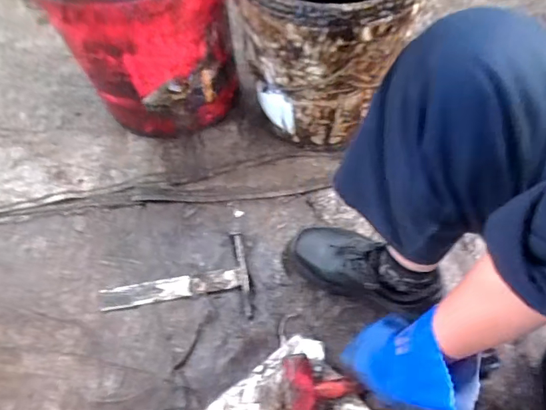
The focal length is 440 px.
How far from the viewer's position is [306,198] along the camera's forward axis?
2.653 ft

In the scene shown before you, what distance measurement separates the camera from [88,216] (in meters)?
0.826

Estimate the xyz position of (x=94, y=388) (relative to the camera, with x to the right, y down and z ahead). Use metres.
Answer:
(-0.257, 0.269, 0.680)

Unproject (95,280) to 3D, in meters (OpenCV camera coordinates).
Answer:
(-0.285, 0.124, 0.761)

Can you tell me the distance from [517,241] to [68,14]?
0.660 meters

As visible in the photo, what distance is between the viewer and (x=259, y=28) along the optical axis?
65.1cm

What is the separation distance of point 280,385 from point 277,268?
0.185 metres

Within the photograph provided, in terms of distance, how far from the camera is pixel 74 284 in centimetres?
76.0

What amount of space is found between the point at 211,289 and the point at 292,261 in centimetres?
14.1

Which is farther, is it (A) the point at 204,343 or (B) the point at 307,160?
(B) the point at 307,160

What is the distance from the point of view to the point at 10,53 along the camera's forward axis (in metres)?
1.069

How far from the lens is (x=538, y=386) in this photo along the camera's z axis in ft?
2.047

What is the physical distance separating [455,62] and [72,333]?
2.205 ft

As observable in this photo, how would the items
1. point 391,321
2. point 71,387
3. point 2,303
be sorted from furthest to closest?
point 2,303
point 71,387
point 391,321

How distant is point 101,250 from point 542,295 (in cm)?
69.1

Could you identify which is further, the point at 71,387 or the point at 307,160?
the point at 307,160

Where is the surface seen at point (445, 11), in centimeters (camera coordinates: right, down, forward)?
(40.8, -45.5, 100.9)

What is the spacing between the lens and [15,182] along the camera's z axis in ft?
2.824

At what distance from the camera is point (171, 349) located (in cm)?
69.8

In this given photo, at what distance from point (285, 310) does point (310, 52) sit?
399 mm

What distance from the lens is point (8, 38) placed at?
1.096 m

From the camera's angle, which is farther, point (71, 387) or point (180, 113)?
point (180, 113)

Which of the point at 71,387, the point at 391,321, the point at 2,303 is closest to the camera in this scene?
the point at 391,321
